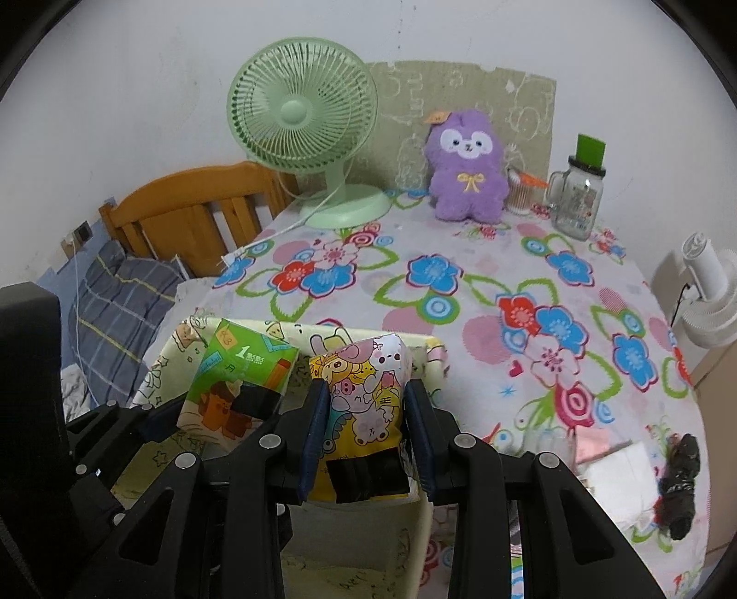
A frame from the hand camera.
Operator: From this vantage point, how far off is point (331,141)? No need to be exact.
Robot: 33 cm
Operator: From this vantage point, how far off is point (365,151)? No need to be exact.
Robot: 53 cm
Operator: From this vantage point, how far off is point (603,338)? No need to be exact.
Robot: 25 cm
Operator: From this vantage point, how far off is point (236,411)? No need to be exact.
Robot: 14 cm
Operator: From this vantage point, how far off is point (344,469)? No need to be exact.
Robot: 9 cm
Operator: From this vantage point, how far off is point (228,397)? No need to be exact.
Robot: 14 cm
